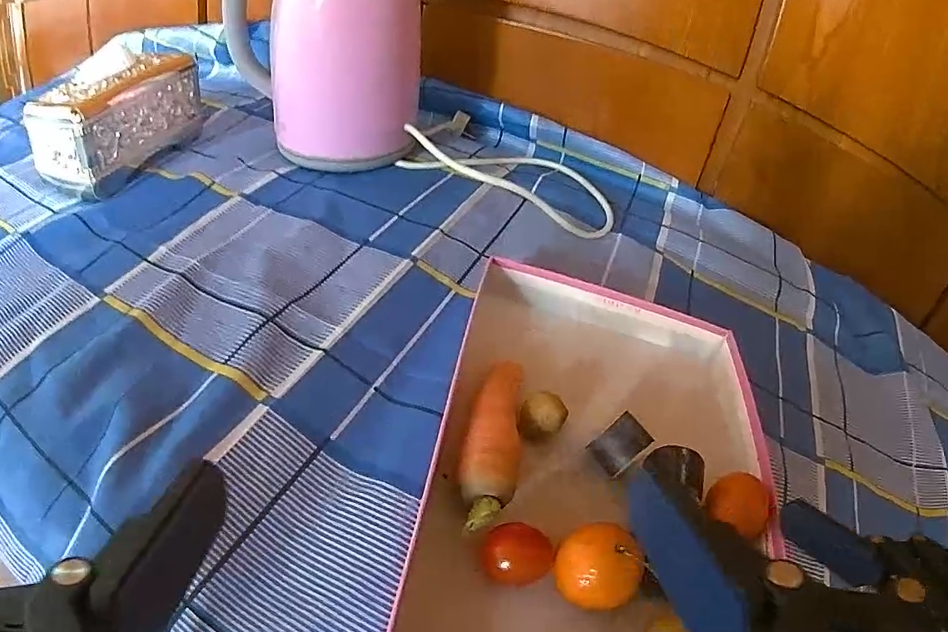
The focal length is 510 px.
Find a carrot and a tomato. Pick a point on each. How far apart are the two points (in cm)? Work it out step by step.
Carrot: at (493, 448), depth ≈ 22.3 cm
Tomato: at (515, 553), depth ≈ 19.2 cm
Gap across the image ≈ 3.9 cm
Depth gap = 22.3 - 19.2 = 3.1 cm
Total distance = √(gap across the image² + depth gap²) = √(3.9² + 3.1²) = 5.0 cm
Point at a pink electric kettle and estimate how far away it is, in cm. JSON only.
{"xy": [344, 34], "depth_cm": 38.3}
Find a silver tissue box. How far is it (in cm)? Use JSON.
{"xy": [90, 132], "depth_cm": 36.3}
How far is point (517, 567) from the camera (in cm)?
19.1
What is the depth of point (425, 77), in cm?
57.9
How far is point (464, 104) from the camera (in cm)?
56.3
